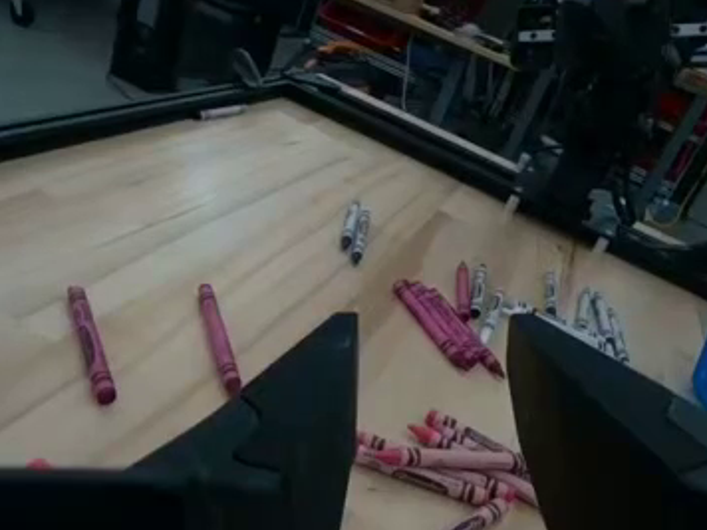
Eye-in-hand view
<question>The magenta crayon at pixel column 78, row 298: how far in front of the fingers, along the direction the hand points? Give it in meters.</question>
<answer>0.204</answer>
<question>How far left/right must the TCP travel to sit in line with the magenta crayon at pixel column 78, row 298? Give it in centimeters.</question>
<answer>16.7 to the left</answer>
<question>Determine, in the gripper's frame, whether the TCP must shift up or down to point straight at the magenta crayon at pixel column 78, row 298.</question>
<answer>down</answer>
